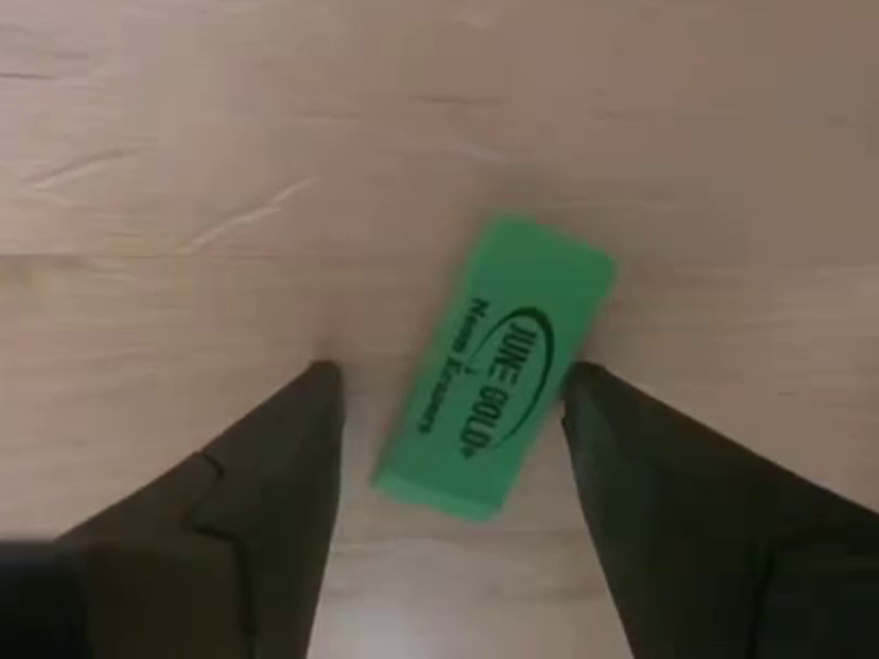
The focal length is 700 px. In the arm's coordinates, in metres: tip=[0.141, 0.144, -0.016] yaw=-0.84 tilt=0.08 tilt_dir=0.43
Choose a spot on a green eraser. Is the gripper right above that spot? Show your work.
Green eraser: pixel (494, 367)
Spot straight below the gripper: (461, 387)
Gap right in the picture ≈ 0.005 m
Gap up in the picture ≈ 0.005 m
Picture right, in the arm's axes = (cos(yaw), sin(yaw)) = (cos(-0.84), sin(-0.84)) = (0.667, -0.745)
Picture up, in the arm's axes = (-sin(yaw), cos(yaw)) = (0.745, 0.667)
Move = gap right · picture right + gap up · picture up = 0.005 · (0.667, -0.745) + 0.005 · (0.745, 0.667) = (0.007, 0.000) m
New position = tip + move = (0.141, 0.144) + (0.007, 0.000) = (0.148, 0.144) m
Length of the move = √(0.007² + 0.000²) = 0.007 m
Lined up (within 0.02 m)? 0.007 < 0.02, so yes
